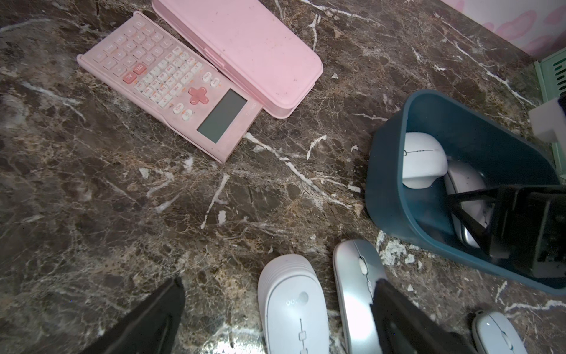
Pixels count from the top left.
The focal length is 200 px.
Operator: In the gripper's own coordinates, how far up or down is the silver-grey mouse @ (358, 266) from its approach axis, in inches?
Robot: 3.1in down
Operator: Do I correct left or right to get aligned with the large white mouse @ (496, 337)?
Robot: right
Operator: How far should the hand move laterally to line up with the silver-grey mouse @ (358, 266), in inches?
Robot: 3.3in right
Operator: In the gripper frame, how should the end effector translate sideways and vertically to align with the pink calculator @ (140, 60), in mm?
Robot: 135mm left, 95mm up
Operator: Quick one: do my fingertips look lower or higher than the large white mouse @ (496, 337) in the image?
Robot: higher
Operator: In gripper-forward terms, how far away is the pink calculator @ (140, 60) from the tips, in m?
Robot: about 0.162m
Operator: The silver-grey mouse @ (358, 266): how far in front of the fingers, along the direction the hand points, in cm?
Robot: about 7.9cm
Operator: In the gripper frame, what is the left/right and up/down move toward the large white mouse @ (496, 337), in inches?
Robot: 9.9in right, 6.6in down
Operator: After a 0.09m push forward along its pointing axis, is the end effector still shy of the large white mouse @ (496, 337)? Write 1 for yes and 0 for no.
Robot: 0
